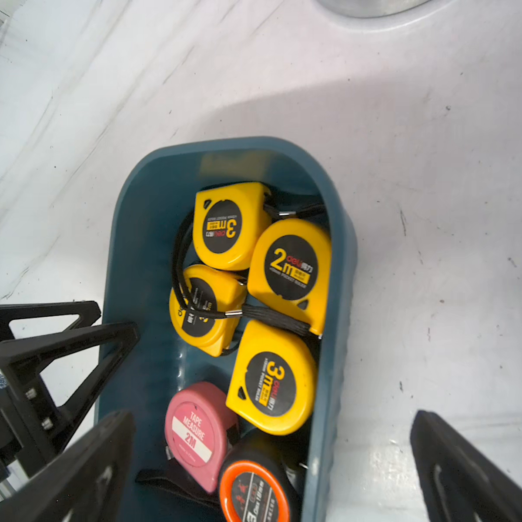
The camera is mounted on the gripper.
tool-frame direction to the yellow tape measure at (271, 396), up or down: down
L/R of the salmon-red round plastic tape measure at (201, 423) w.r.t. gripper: left
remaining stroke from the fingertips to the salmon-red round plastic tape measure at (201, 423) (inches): 2.6
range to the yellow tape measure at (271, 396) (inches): 6.7
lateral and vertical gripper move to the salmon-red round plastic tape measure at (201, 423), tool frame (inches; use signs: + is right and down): [-1.9, 3.6]
